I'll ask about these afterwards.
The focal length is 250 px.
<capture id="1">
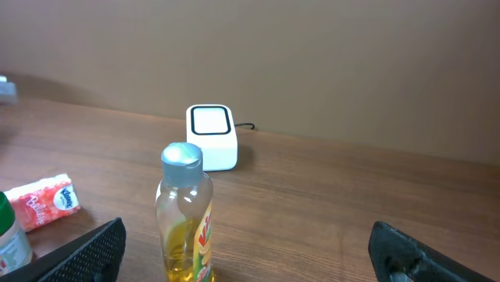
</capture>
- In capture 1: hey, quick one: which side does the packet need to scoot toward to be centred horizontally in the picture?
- Right.
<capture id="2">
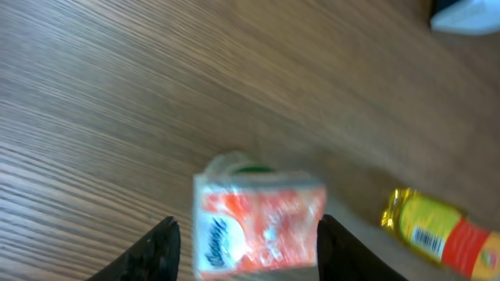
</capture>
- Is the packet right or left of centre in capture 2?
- Right.
